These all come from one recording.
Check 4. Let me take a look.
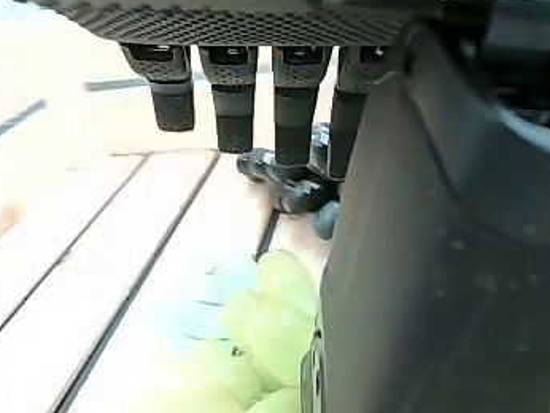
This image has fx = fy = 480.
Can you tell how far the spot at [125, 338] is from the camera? 234 millimetres.
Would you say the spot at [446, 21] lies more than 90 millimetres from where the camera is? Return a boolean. False
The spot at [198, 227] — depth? 300 millimetres.
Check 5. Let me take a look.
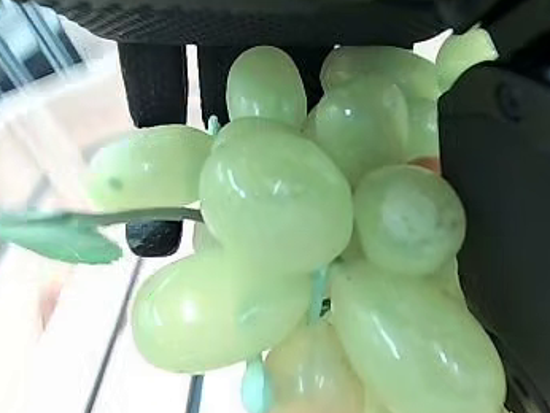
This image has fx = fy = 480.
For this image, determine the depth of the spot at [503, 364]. 81 millimetres.
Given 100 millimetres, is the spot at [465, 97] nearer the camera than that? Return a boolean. True
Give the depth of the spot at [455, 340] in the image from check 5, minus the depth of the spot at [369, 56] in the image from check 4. -23 millimetres.
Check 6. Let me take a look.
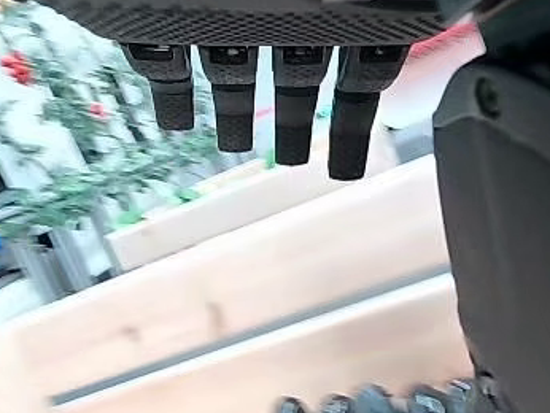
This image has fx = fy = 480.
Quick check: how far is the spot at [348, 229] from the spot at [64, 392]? 243 millimetres.
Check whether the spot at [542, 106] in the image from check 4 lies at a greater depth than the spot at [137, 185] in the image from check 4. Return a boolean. False
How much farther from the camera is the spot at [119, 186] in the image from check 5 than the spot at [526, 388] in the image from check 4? 26 millimetres.
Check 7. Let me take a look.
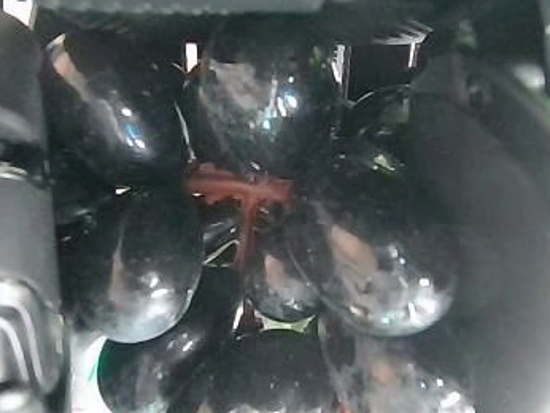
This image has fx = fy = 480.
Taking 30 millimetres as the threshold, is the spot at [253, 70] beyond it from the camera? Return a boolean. True
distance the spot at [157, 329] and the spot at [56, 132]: 32 millimetres.
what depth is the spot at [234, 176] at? 72 millimetres.
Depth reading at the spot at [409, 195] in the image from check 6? 289 millimetres.
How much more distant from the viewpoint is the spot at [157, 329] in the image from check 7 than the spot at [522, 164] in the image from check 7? 21 millimetres.
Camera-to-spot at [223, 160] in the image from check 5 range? 74 millimetres.
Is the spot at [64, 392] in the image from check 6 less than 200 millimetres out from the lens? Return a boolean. False
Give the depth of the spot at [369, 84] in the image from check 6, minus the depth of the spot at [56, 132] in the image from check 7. 79 millimetres.
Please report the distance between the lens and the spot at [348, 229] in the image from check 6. 302 millimetres.
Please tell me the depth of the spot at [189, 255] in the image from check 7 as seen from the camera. 71 millimetres.
